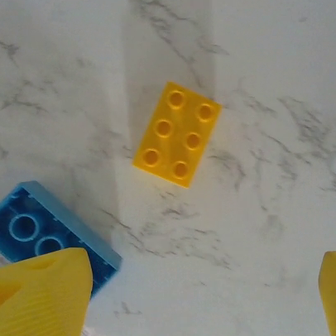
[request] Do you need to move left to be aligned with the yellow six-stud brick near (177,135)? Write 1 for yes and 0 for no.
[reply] 1
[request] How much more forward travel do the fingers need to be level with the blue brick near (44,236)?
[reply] 4.9 centimetres
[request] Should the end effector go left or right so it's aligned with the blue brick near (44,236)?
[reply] left
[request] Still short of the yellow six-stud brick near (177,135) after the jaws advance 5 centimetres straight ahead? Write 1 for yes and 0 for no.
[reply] 1
